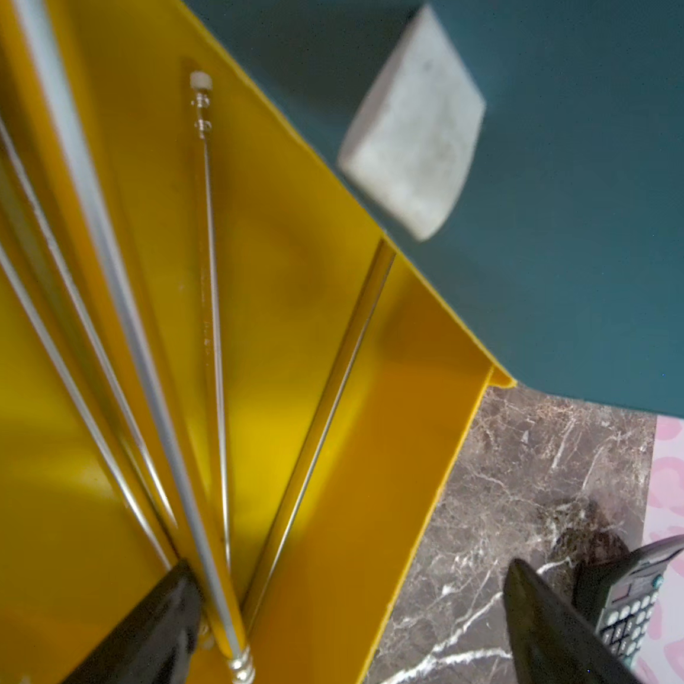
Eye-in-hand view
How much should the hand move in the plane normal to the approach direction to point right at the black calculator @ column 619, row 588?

Right by 21.0 cm, down by 20.6 cm.

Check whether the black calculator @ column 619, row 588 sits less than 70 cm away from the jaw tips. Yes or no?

Yes.

